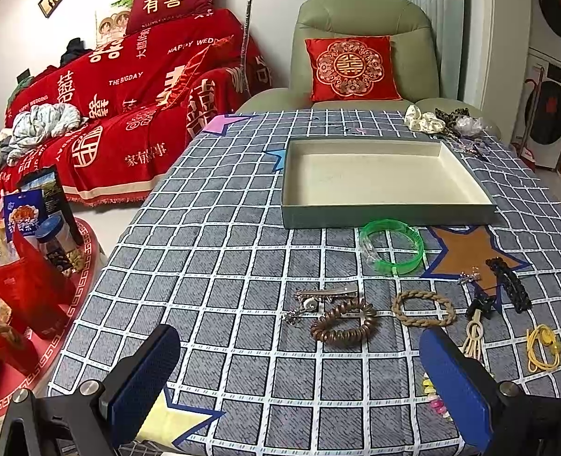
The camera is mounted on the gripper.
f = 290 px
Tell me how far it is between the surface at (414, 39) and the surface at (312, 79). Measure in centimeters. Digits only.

61.6

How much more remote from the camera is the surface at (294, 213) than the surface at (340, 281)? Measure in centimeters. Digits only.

5.3

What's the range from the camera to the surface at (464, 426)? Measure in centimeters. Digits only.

5.6

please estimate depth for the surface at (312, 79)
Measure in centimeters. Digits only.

122.0

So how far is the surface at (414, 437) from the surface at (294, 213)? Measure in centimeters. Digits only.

26.4

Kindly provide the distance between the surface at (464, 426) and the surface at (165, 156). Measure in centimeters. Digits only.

138.3

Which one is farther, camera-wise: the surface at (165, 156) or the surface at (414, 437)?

surface at (165, 156)

